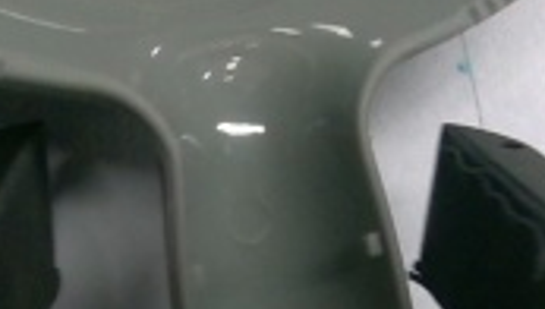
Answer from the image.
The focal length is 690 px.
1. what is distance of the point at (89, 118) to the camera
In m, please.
It's roughly 0.107 m from the lens.
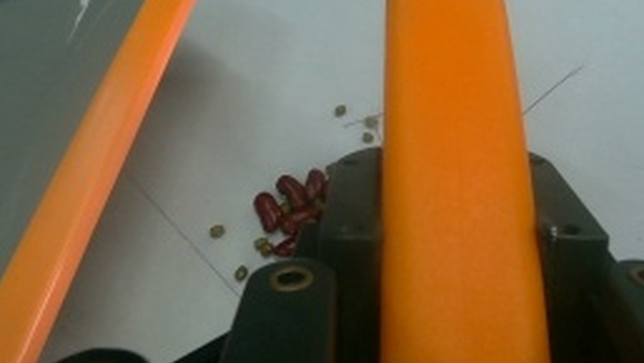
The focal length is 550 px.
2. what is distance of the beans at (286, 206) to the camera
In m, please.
It's roughly 0.209 m from the lens.
